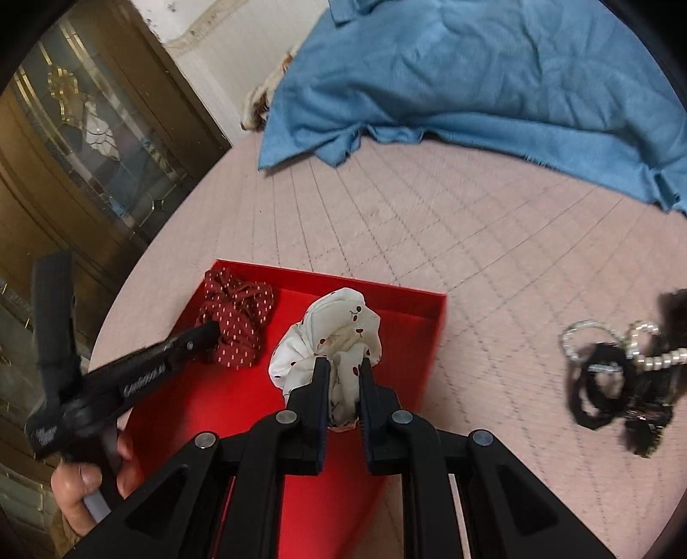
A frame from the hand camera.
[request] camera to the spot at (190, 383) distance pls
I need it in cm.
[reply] 22.3 cm
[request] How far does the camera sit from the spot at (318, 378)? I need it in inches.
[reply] 3.9 in
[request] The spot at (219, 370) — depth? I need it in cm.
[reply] 21.9 cm
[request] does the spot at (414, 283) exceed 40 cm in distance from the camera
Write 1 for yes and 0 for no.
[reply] 0
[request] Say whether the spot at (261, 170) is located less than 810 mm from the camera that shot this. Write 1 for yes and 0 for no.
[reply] 1
